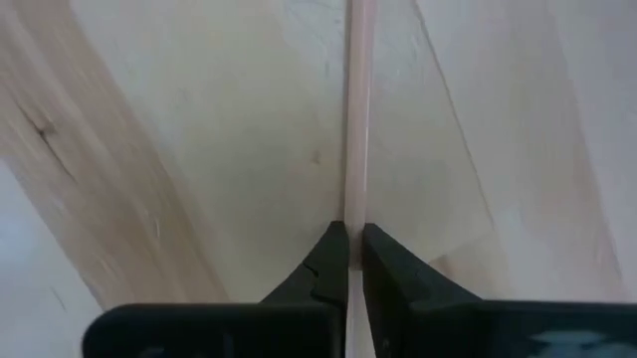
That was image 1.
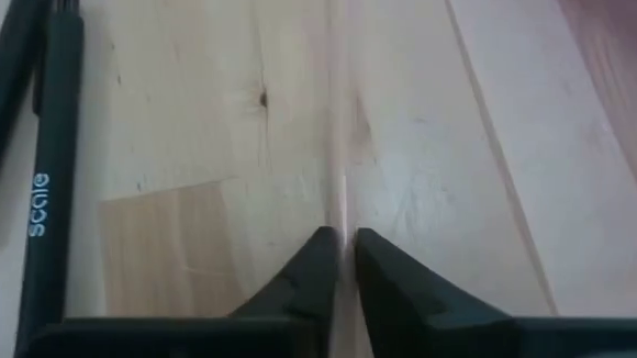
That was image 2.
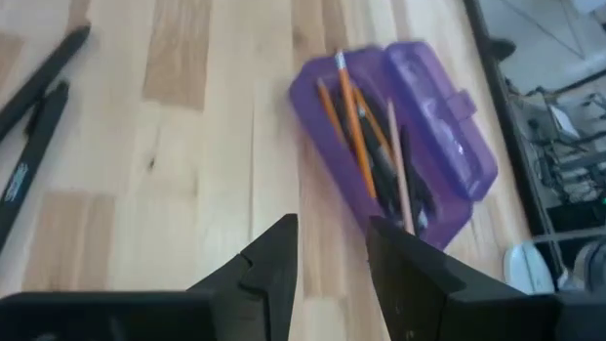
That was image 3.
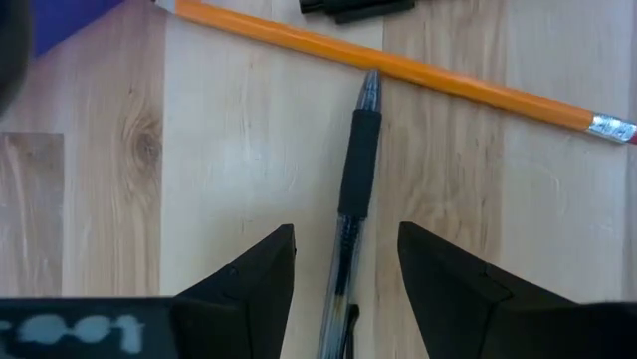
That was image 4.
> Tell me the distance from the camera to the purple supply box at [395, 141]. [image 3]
34.7 cm.
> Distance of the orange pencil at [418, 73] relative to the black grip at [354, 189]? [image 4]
5.0 cm.
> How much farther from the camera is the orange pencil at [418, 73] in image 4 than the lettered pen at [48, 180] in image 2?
2.8 cm.
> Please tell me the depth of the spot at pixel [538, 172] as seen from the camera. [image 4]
12.2 cm.
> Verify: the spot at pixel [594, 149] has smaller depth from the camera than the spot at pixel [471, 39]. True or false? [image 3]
False.
